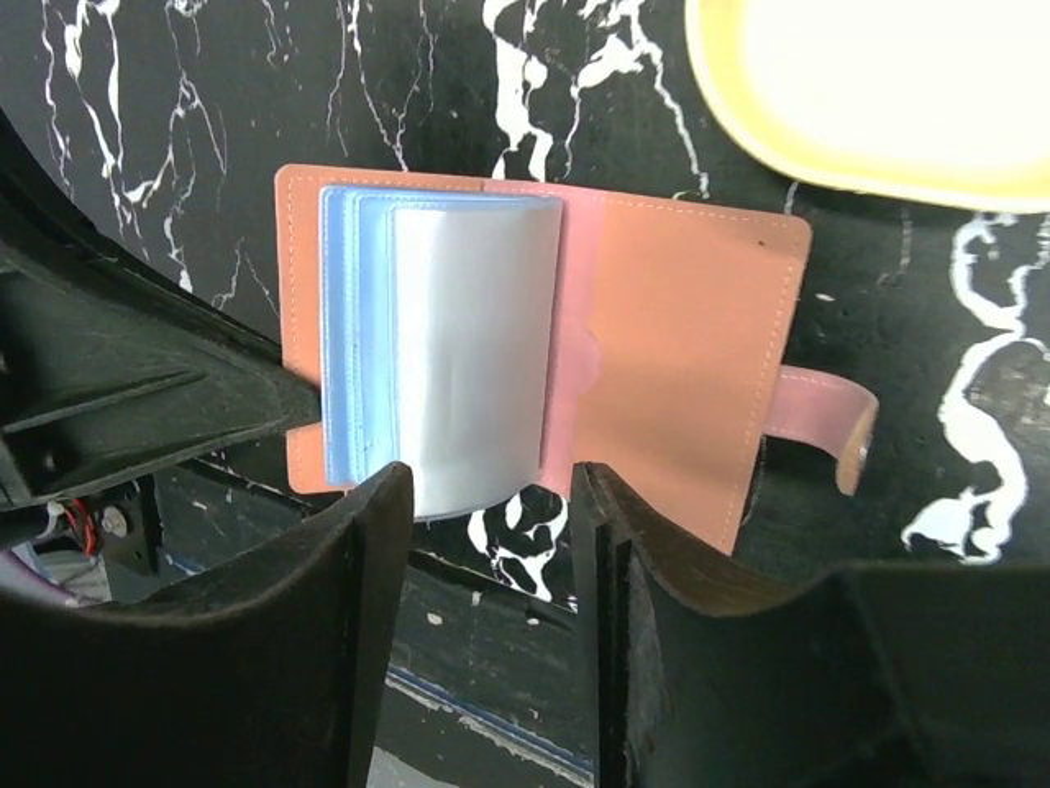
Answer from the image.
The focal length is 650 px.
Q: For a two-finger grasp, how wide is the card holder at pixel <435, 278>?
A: 0.068 m
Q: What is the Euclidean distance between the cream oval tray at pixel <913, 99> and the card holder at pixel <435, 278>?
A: 0.126 m
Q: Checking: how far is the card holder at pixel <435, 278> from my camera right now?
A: 0.172 m
